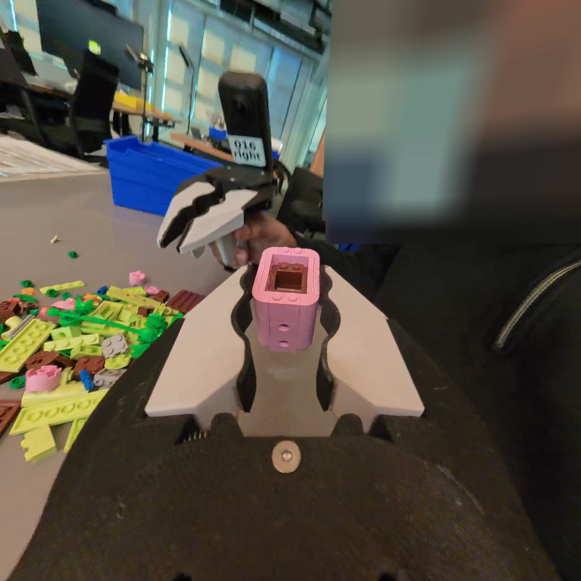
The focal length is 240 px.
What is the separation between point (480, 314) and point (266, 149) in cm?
26.8

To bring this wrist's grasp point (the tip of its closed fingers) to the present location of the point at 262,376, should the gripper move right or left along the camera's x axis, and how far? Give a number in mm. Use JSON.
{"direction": "left", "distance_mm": 27}

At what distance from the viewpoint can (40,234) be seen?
11.93 inches

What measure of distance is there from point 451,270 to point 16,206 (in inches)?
22.22

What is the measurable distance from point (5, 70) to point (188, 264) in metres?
0.312

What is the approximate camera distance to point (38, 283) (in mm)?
238

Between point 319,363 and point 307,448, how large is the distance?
233 mm

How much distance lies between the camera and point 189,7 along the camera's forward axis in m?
4.981

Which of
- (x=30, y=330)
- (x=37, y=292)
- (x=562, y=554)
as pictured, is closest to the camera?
(x=562, y=554)

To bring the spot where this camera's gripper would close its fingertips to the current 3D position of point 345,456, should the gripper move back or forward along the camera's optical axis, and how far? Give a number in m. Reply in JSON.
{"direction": "back", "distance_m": 0.102}

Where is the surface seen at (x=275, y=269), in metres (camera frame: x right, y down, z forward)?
(-0.009, -0.013, 0.149)

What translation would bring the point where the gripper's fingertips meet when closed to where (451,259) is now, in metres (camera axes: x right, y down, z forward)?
(0.175, -0.020, 0.113)

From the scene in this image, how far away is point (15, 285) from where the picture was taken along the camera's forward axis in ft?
0.745

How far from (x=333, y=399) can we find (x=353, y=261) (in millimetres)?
367

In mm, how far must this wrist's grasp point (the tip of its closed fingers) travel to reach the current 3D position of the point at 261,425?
133

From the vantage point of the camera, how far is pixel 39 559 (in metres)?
0.041

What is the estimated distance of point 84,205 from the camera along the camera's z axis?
1.351 ft

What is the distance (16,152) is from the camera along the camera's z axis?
499 mm

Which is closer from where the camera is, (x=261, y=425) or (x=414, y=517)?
(x=414, y=517)

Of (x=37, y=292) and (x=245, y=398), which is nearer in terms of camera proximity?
(x=245, y=398)

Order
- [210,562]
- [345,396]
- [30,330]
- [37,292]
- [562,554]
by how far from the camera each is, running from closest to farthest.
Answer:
1. [210,562]
2. [345,396]
3. [562,554]
4. [30,330]
5. [37,292]

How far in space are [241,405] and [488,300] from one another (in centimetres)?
24.6

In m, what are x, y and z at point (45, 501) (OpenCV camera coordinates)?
(-0.124, 0.107, 0.123)

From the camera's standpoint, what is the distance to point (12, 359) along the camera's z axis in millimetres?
164

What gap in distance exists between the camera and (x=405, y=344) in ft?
0.270

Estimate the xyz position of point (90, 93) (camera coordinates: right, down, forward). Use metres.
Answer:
(-1.344, -1.318, 1.634)

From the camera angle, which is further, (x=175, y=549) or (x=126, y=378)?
(x=126, y=378)
